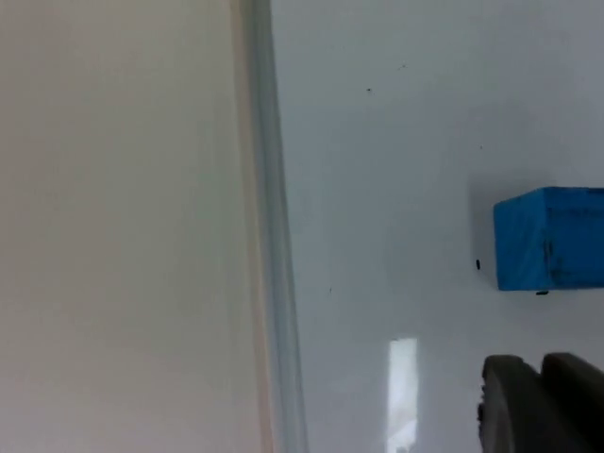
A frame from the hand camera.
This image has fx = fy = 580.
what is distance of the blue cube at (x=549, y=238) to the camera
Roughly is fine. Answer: 0.28 metres.
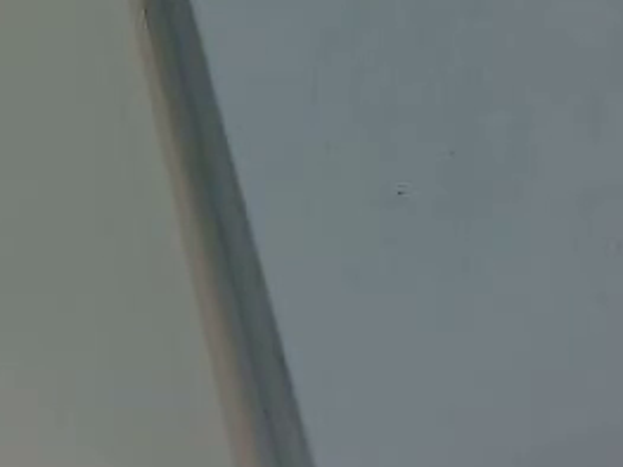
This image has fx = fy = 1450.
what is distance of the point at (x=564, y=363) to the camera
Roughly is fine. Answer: 0.45 metres.
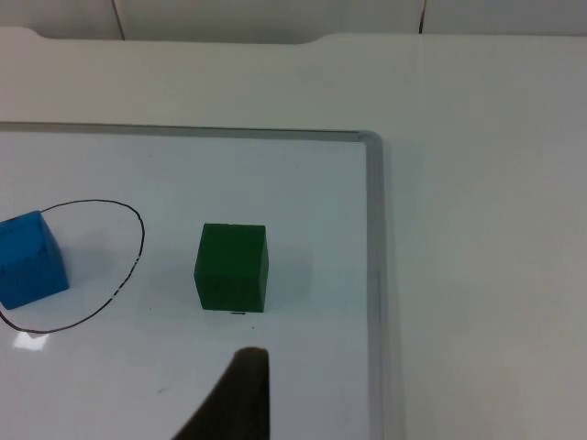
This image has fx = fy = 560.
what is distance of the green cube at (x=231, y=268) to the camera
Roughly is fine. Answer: 0.40 metres.
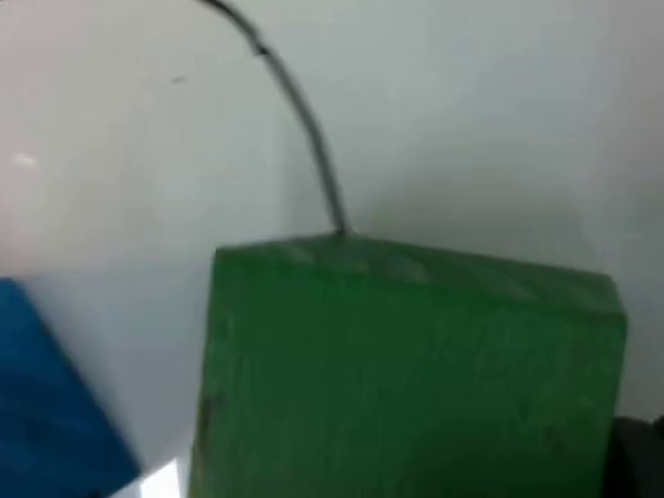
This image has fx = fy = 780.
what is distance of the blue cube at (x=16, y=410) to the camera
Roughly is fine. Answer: 0.14 metres.
